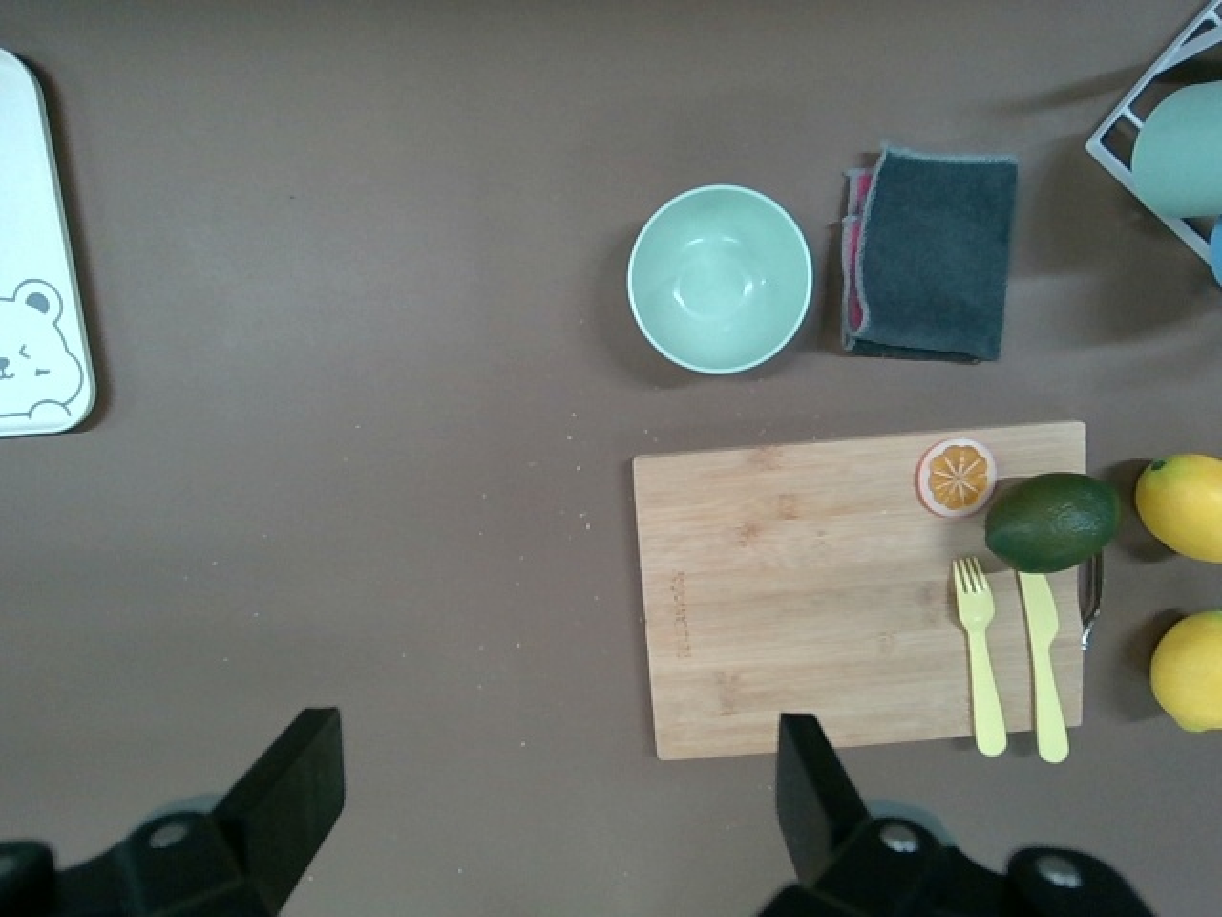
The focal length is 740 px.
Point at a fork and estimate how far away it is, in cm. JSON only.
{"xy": [974, 597], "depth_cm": 53.5}
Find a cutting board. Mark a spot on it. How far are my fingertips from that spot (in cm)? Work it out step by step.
Where the fingertips would meet: at (567, 730), depth ~ 16.4 cm
Cutting board: at (795, 562), depth ~ 54.3 cm
Forward = object depth - fingertip depth = 54.3 - 16.4 = 37.9 cm
Right of the fingertips ~ 14.3 cm
Down from the fingertips ~ 1.4 cm
Straight-line distance = sqrt(forward**2 + right**2 + down**2) = sqrt(37.9**2 + 14.3**2 + 1.4**2) = 40.5 cm
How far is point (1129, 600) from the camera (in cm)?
55.6
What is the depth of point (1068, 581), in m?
0.544
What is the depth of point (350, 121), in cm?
51.3
